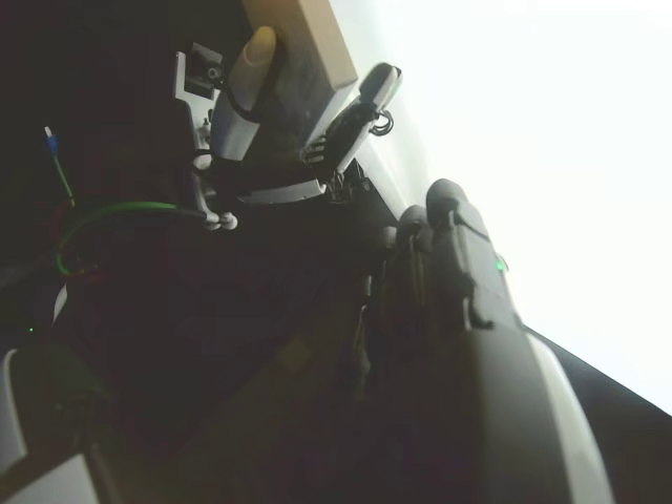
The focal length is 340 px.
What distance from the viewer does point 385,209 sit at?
60.5 centimetres

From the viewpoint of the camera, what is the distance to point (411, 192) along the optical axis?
553 mm
